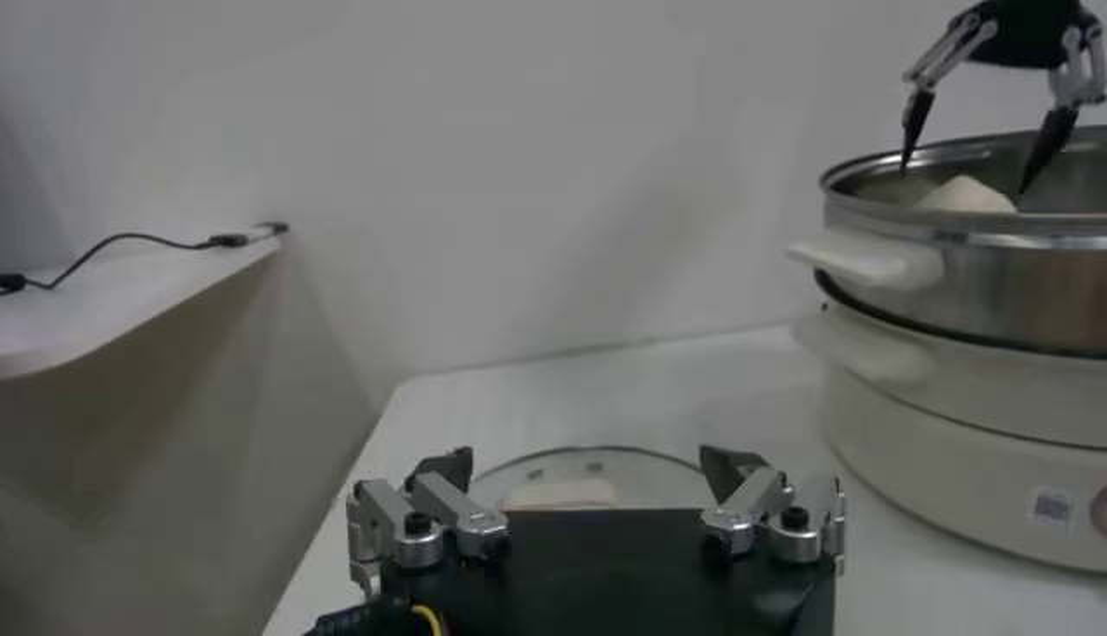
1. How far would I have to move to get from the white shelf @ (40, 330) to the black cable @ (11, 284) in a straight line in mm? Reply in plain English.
About 235 millimetres apart.
